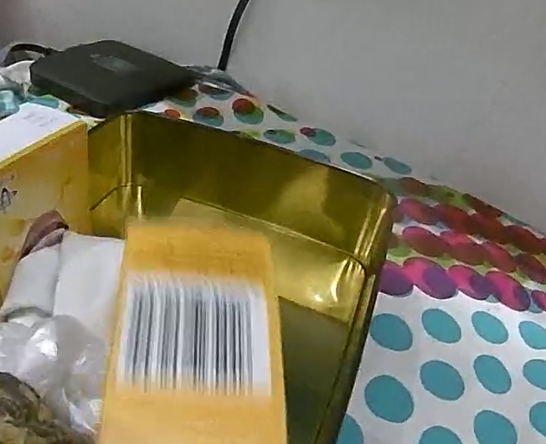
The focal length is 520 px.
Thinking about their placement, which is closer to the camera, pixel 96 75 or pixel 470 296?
pixel 470 296

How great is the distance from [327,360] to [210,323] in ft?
0.477

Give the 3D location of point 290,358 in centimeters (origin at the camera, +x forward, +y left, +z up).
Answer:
(22.2, -0.8, -6.0)

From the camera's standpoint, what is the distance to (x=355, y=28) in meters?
0.388

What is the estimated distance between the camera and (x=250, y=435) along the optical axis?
0.079 meters

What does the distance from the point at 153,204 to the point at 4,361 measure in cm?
17.0

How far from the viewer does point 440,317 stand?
0.271 metres

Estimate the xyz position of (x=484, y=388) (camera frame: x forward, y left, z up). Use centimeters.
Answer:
(23.6, -11.0, -7.6)

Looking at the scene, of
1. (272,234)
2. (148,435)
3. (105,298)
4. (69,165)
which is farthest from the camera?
(272,234)

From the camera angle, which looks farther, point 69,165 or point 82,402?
point 69,165

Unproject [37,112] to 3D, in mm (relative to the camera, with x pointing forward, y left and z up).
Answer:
(177, 85, 45)

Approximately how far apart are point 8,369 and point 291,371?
4.89 inches

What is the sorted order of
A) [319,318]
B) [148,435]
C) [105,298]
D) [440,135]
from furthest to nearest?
1. [440,135]
2. [319,318]
3. [105,298]
4. [148,435]

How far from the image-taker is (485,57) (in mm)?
352

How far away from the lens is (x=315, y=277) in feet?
0.879

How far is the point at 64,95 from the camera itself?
1.283ft

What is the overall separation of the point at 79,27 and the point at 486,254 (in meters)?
0.436

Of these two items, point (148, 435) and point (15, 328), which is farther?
point (15, 328)

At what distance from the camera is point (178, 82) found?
0.431 meters

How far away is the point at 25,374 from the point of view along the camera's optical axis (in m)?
0.127

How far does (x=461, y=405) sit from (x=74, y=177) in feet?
0.647

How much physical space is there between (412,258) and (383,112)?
149mm

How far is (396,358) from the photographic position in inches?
9.46
